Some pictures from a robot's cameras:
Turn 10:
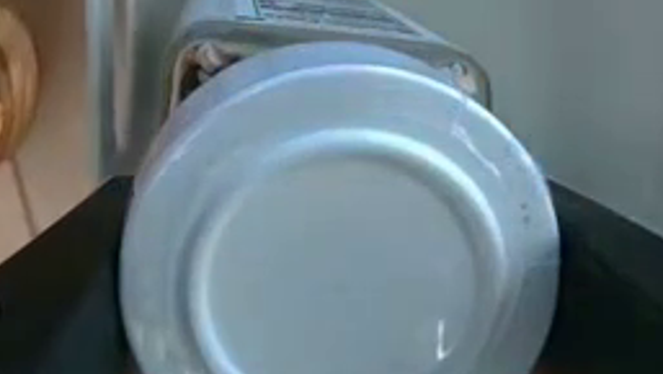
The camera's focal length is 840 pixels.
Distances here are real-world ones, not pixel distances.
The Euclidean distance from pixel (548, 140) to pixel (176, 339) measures 16 centimeters.
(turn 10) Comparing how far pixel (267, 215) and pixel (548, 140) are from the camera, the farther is pixel (548, 140).
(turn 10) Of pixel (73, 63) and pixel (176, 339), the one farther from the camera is pixel (73, 63).
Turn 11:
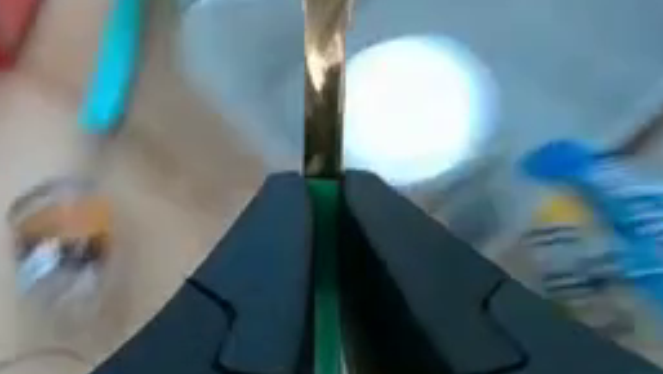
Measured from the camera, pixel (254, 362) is 6 centimeters away.
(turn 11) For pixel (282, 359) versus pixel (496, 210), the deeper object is pixel (496, 210).
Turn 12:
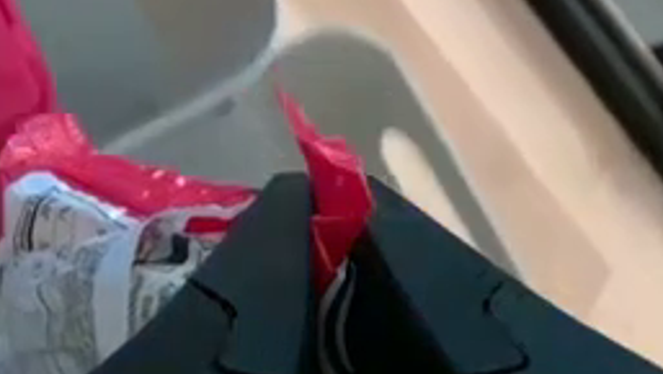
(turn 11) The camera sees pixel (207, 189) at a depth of 37 centimeters.
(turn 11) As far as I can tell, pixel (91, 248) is 34 centimeters from the camera.
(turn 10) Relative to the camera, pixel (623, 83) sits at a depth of 22 centimeters.
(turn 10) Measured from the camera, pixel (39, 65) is 20 centimeters away.
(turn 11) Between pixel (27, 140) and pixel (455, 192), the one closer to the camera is pixel (455, 192).
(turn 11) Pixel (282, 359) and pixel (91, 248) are 29 centimeters apart.
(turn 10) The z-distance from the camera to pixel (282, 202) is 8 centimeters.
